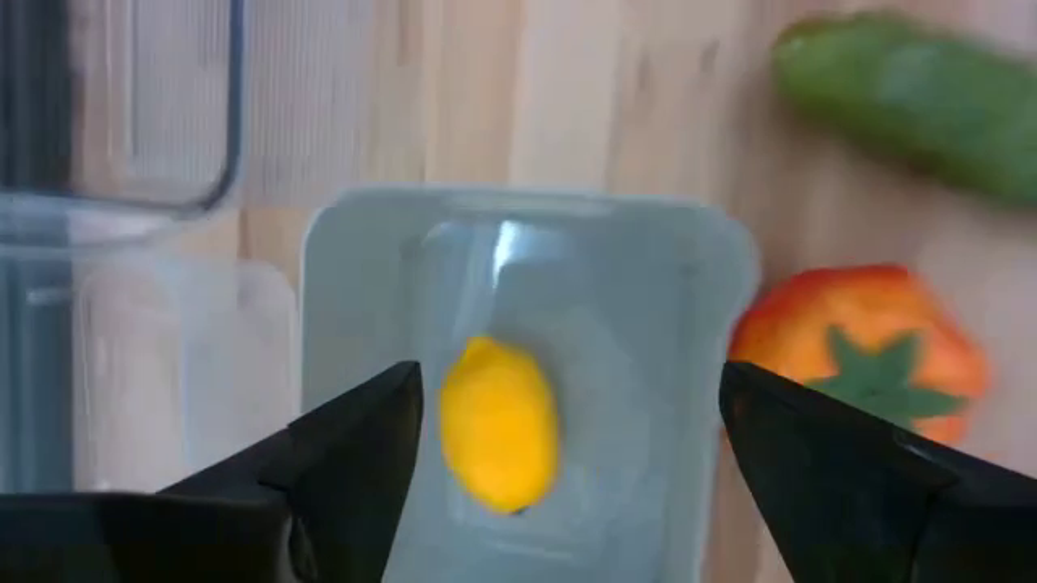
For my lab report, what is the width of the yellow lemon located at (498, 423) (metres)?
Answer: 0.047 m
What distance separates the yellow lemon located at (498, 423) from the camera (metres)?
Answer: 0.203 m
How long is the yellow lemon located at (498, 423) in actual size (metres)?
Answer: 0.067 m
